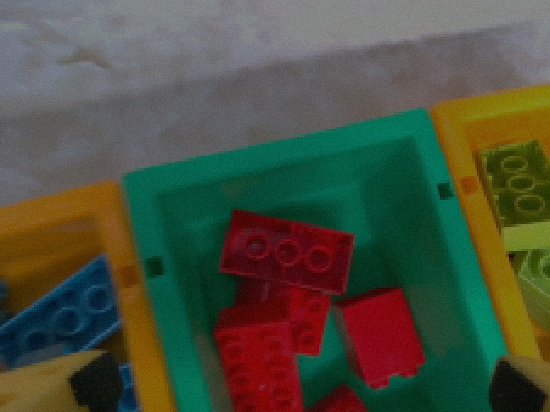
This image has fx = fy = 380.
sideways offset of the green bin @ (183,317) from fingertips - left: 4 centimetres
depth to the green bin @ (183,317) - 13 centimetres
